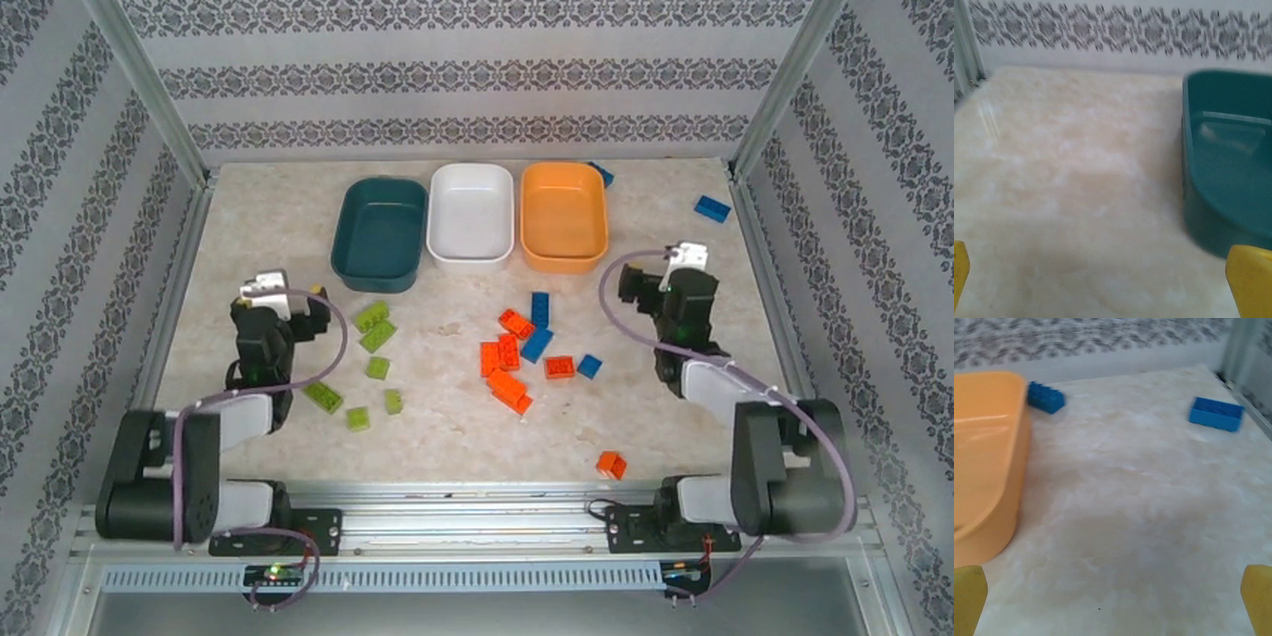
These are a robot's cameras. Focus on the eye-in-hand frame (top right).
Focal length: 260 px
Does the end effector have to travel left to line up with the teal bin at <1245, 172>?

No.

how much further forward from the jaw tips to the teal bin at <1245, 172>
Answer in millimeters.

180 mm.

